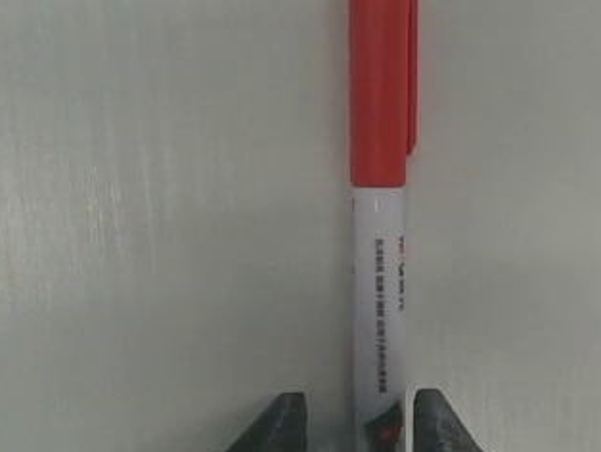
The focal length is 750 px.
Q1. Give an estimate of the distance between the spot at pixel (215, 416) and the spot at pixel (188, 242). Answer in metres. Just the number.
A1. 0.035

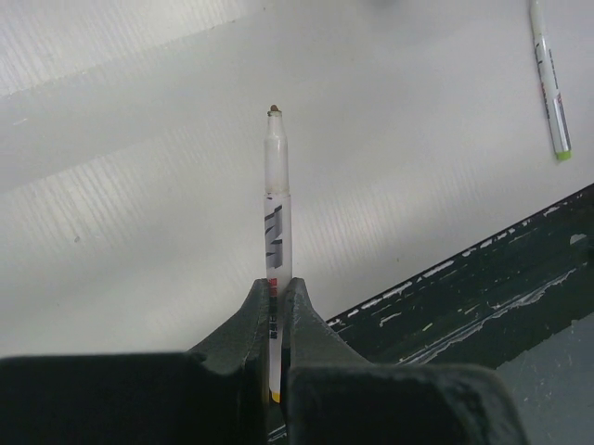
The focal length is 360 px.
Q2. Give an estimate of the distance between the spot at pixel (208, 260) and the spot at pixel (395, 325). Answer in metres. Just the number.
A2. 0.154

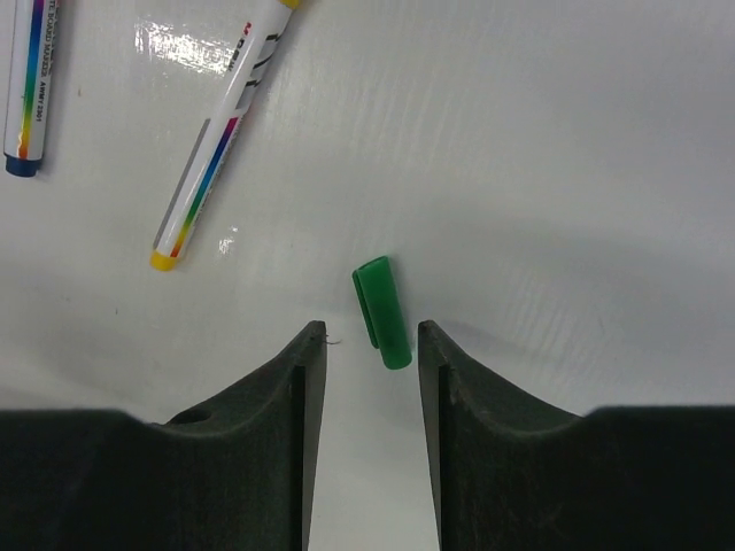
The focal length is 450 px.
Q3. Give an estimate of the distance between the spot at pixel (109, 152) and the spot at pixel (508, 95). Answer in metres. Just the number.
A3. 0.138

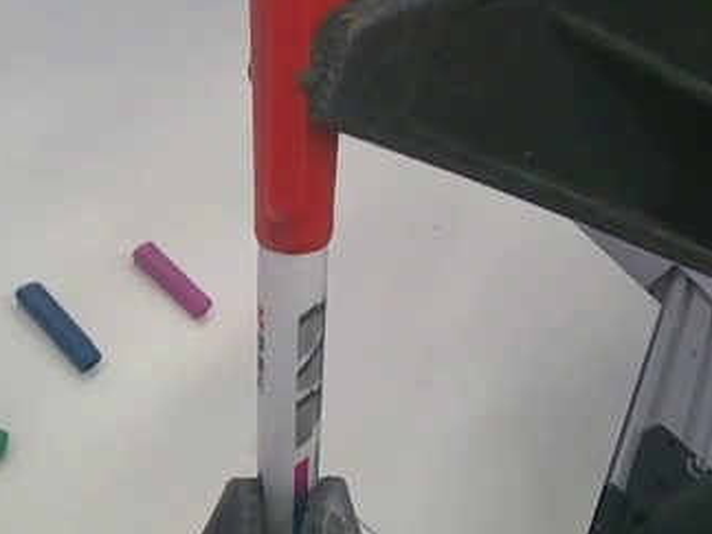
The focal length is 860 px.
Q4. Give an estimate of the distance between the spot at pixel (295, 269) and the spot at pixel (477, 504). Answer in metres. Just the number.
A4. 0.334

